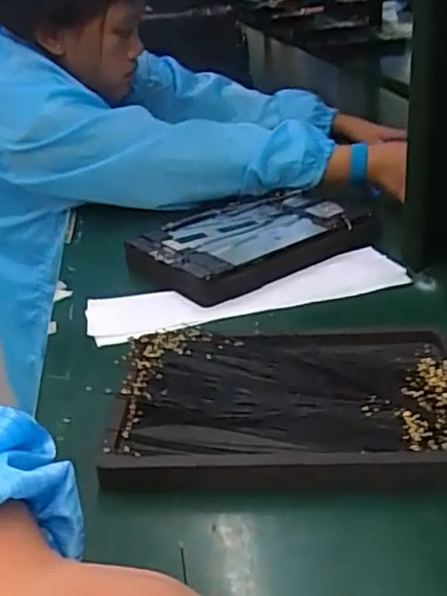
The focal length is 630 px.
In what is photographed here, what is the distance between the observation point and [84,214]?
867 mm

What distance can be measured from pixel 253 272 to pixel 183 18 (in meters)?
0.749

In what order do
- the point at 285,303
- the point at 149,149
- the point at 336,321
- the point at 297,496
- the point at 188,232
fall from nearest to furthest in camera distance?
the point at 297,496 → the point at 336,321 → the point at 285,303 → the point at 188,232 → the point at 149,149

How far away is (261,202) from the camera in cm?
75.7

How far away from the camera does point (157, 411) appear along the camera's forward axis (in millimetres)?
438

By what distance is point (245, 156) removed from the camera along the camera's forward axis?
0.758 metres

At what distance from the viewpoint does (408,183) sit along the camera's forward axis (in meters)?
0.659

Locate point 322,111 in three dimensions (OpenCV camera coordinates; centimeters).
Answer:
(14.6, -27.4, 92.7)

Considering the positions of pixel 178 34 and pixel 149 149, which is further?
pixel 178 34

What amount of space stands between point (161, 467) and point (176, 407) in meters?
0.063

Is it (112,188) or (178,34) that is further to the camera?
(178,34)

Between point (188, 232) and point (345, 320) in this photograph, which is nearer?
point (345, 320)

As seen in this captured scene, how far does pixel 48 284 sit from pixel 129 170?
251mm

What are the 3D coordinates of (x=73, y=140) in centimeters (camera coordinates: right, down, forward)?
(-18.4, -19.5, 78.7)

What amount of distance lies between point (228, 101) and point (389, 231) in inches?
16.46

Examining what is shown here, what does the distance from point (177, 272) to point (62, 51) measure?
1.533 feet

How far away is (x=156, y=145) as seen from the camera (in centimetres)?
78.2

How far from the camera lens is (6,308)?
0.984 meters

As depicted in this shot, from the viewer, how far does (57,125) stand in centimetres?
77.7

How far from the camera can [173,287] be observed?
2.043 feet

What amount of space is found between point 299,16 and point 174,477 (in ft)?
7.935

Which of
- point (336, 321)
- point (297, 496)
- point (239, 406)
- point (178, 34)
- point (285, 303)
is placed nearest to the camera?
point (297, 496)

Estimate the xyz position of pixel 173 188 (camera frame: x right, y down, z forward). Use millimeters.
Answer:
(-64, -141, 811)
